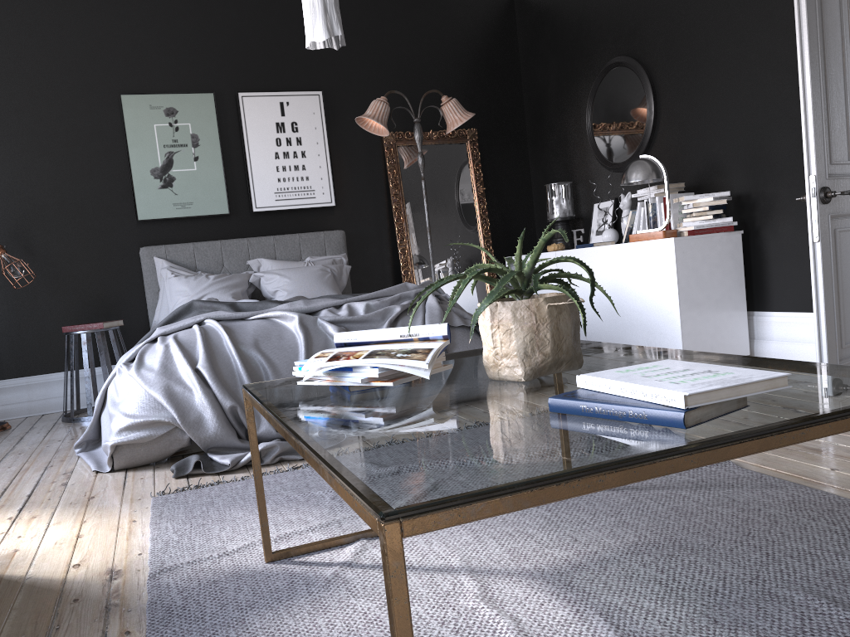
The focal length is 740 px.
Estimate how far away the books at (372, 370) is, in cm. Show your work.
Edges: (292, 370), (450, 368)
Actual size ~ 41.3 cm
Size in pixels = sqrt((450 - 292)**2 + (370 - 368)**2) = 158 px
Depth = focal length * actual size / size in pixels = 740 * 41.3 / 158 = 193.4 cm
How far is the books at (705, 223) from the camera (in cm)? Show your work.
Edges: (680, 227), (735, 222)
Actual size ~ 37.6 cm
Size in pixels = sqrt((735 - 680)**2 + (227 - 222)**2) = 55 px
Depth = focal length * actual size / size in pixels = 740 * 37.6 / 55 = 505.9 cm
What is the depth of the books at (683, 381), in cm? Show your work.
Edges: (577, 375), (757, 393)
Actual size ~ 32.5 cm
Size in pixels = sqrt((757 - 577)**2 + (393 - 375)**2) = 181 px
Depth = focal length * actual size / size in pixels = 740 * 32.5 / 181 = 132.9 cm
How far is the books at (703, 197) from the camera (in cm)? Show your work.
Edges: (677, 198), (730, 195)
Actual size ~ 36.1 cm
Size in pixels = sqrt((730 - 677)**2 + (198 - 195)**2) = 53 px
Depth = focal length * actual size / size in pixels = 740 * 36.1 / 53 = 504.0 cm
